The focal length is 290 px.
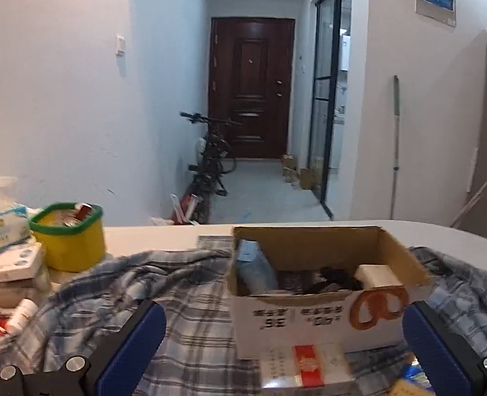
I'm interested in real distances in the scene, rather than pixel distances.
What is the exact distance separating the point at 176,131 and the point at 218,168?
0.52m

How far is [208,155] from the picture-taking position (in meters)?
2.44

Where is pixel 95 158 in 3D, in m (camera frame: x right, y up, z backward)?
(-0.616, 0.169, -1.064)

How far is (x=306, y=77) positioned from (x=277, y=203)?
66.85 inches

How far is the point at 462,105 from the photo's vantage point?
54.76 inches

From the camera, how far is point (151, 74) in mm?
1652

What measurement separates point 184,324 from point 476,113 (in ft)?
6.88

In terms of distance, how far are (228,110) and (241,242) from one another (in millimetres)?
3979

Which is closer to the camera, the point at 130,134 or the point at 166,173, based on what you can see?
the point at 130,134

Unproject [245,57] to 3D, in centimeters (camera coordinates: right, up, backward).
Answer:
(-2.7, 204.5, -381.1)

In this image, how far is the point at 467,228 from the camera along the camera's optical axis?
157.4 centimetres

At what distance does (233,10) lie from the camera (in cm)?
351.9

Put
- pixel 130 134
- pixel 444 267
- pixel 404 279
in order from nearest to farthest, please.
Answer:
1. pixel 404 279
2. pixel 444 267
3. pixel 130 134

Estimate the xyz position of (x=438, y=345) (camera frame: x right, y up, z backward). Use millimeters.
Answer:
(61, -47, -66)

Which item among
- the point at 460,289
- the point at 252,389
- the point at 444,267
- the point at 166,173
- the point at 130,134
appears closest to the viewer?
the point at 252,389

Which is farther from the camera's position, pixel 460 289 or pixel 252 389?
pixel 460 289

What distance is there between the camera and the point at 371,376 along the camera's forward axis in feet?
0.76

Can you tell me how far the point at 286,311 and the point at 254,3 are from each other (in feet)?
14.32

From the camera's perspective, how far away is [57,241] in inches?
15.32

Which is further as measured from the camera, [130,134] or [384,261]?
[130,134]

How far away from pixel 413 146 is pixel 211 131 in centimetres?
152.6

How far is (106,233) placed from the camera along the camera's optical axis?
562mm

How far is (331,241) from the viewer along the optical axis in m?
0.36
